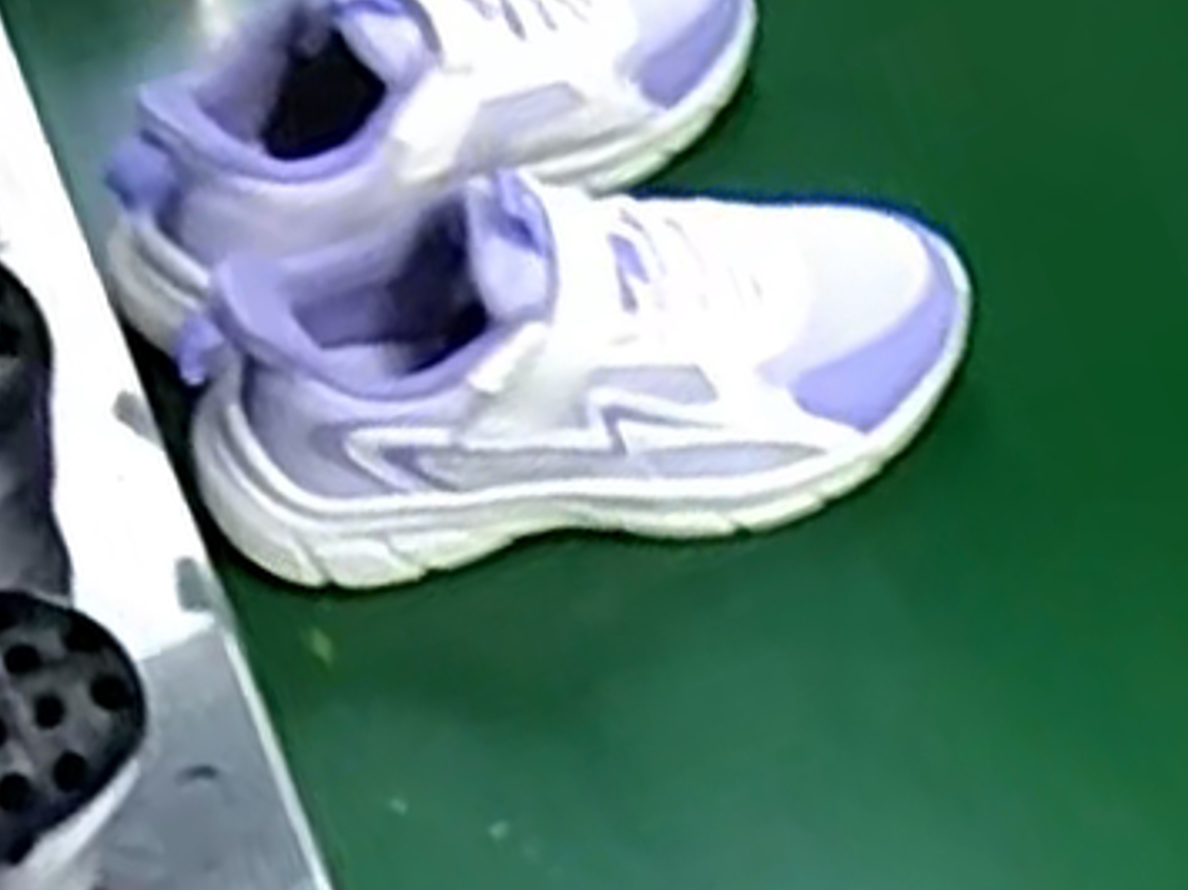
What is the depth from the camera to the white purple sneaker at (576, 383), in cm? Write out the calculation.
Edge pixels: (188, 423), (974, 303)
Physical size parallel to the image plane ≈ 23.5 cm
Size in the image = √((974 - 188)² + (423 - 303)²) = 795 px
Focal length ≈ 2390 px
Distance = focal length × physical size / size in the image = 2390 × 23.5 / 795 = 70.6 cm
